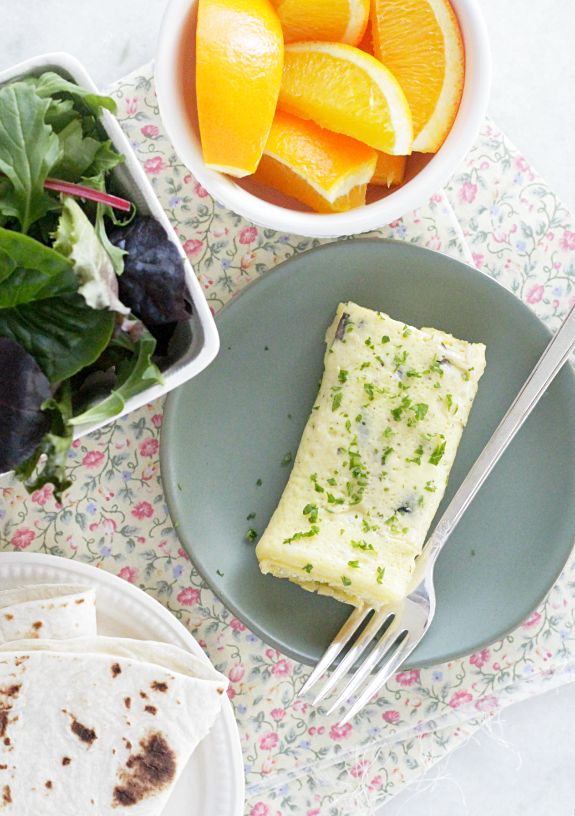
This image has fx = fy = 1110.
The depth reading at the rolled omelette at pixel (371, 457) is 54 cm.
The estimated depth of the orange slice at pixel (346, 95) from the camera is 47 cm.
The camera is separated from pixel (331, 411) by 54 cm.
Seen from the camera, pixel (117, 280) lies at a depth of 41 cm.
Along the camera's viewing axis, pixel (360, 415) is 54 cm out.
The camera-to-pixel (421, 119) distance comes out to 48 cm.
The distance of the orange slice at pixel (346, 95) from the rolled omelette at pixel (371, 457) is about 17 cm.
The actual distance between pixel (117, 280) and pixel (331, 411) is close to 16 cm.
